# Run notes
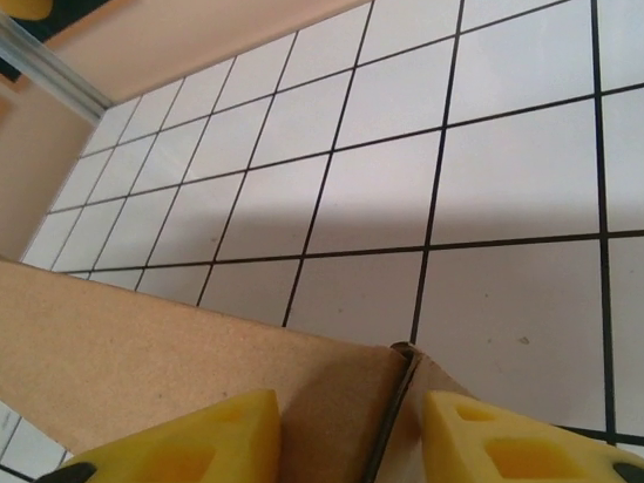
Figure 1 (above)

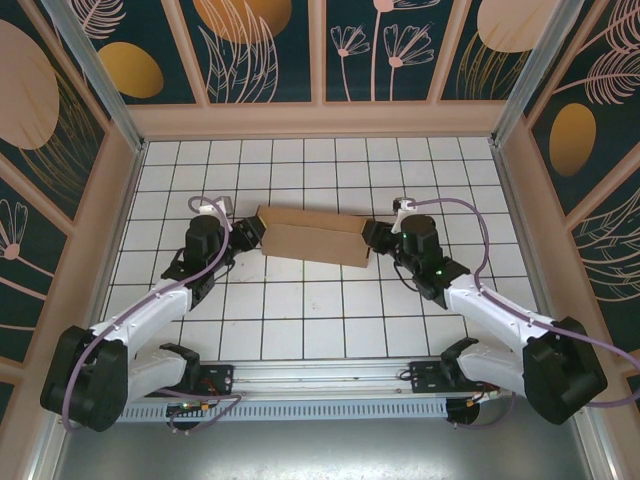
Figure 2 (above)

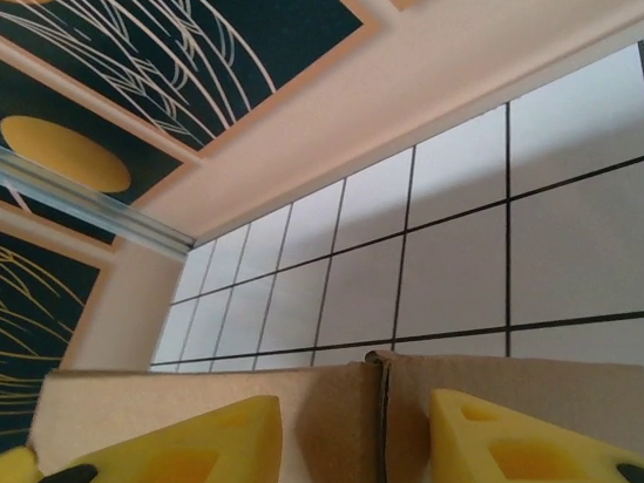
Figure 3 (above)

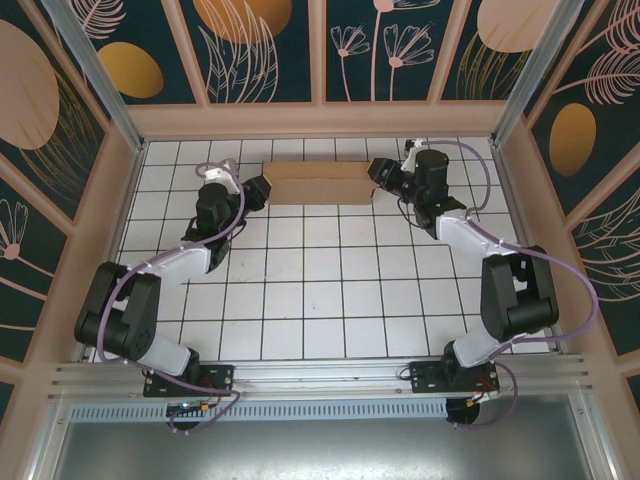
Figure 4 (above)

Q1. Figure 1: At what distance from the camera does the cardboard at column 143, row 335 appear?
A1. 14.7cm

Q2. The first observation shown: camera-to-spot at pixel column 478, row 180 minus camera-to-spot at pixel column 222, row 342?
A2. 17.1cm

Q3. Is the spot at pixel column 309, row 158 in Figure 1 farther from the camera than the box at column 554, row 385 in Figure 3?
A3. Yes

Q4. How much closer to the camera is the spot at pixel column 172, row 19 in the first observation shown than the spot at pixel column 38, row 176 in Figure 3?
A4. 11.8cm

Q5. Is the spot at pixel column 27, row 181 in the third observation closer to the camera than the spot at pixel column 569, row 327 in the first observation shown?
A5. No

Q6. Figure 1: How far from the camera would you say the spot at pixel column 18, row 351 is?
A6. 19.2cm

